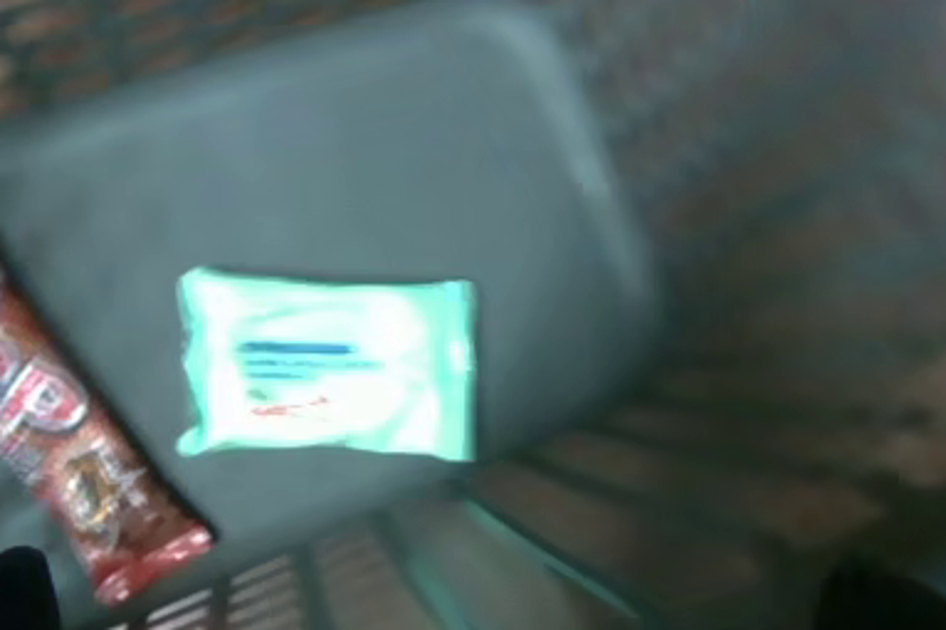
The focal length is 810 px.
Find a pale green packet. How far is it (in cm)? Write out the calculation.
Position in the image: (322, 361)
Edges: (185, 361), (473, 367)
Size in the image = √((473 - 185)² + (367 - 361)²) = 288 px
True size ≈ 13.7 cm
Distance from the camera = focal length · true size / size in the image = 810 · 13.7 / 288 = 38.5 cm
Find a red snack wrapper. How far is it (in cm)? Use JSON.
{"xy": [137, 534], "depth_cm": 35.0}
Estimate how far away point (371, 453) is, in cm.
38.0
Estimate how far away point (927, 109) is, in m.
0.243
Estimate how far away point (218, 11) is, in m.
0.349
